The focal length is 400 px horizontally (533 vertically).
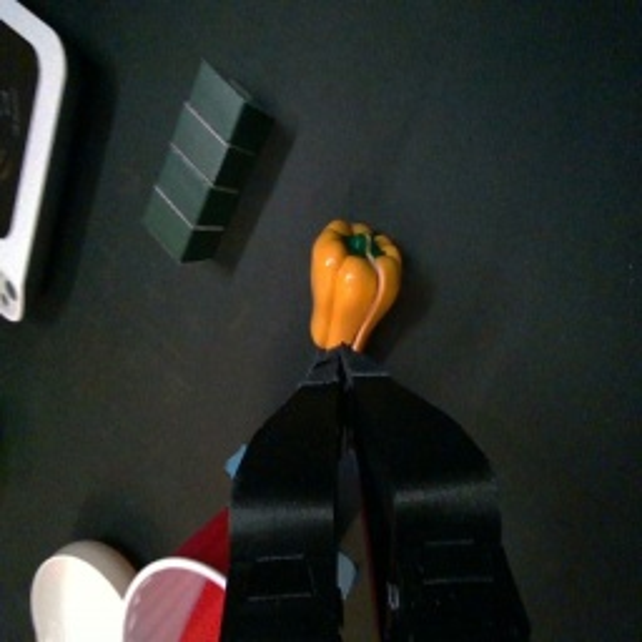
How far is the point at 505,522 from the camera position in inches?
9.32

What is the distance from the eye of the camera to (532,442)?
8.93 inches

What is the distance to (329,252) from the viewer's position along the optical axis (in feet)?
0.681

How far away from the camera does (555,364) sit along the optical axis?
0.717 feet

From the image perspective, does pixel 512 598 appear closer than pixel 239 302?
Yes

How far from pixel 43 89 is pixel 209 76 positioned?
0.415 ft

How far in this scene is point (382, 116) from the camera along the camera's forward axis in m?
0.233

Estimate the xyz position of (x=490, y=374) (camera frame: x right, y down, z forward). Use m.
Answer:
(0.098, 0.025, 0.230)

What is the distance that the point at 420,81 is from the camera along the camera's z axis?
0.736ft

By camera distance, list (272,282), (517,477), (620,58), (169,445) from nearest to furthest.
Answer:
(620,58) < (517,477) < (272,282) < (169,445)

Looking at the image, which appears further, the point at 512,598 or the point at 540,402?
the point at 540,402

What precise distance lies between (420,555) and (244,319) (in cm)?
21.9

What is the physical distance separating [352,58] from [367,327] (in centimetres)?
12.1

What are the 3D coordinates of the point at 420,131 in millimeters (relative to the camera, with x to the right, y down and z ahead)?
(56, -81, 227)

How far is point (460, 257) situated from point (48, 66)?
10.88 inches

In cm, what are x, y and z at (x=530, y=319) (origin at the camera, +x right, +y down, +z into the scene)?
(11.7, 0.0, 22.0)

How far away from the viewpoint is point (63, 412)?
338 mm

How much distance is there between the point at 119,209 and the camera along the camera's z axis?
296 mm

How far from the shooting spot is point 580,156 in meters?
0.204

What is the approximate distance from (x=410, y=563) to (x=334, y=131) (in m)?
0.209

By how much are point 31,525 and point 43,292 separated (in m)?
0.174

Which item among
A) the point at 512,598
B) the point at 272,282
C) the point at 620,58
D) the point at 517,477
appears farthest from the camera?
the point at 272,282

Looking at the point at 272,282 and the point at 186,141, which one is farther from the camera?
the point at 272,282
